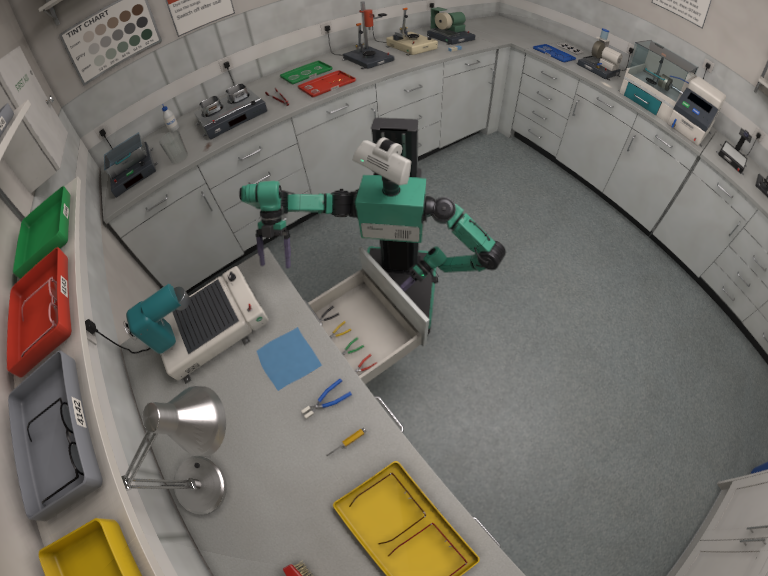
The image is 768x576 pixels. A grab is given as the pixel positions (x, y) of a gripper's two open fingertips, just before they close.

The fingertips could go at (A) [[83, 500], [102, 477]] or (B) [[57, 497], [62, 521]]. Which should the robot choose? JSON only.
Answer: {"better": "B", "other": "finger_hits_object"}

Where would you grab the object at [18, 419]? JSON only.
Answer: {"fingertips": [[82, 477], [103, 502]]}

